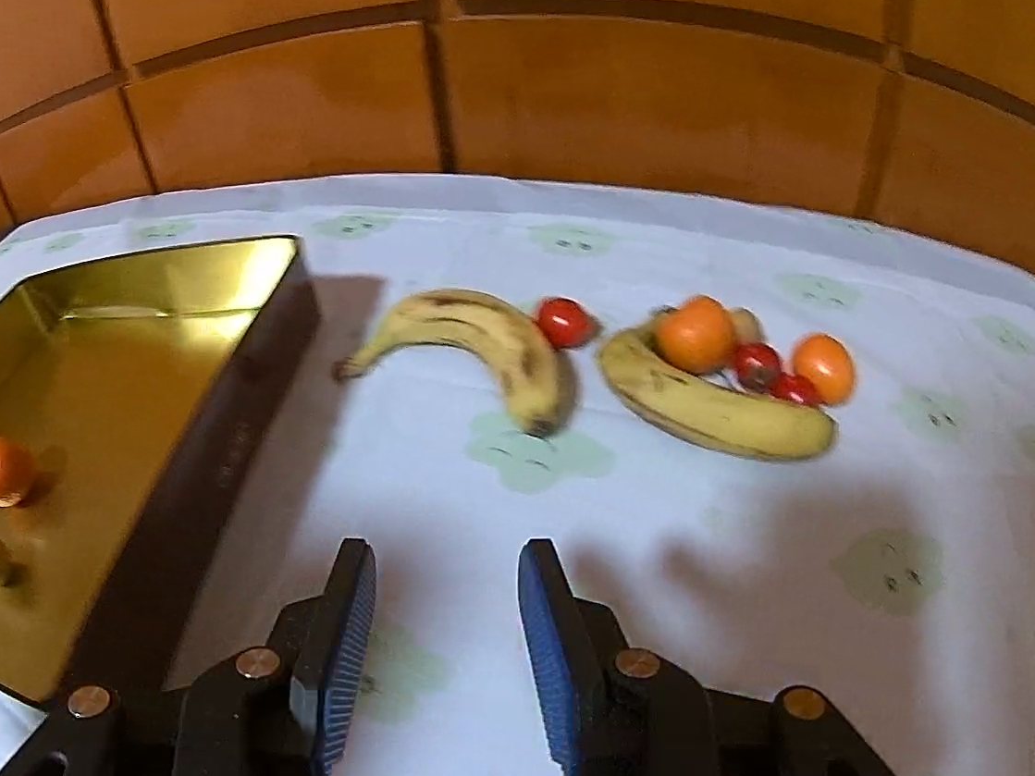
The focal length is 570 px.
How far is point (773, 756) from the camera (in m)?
0.056
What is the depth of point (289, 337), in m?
0.296
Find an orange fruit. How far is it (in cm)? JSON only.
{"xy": [819, 356], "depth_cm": 24.8}
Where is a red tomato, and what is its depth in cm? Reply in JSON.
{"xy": [562, 319], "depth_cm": 29.8}
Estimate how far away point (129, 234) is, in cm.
49.6
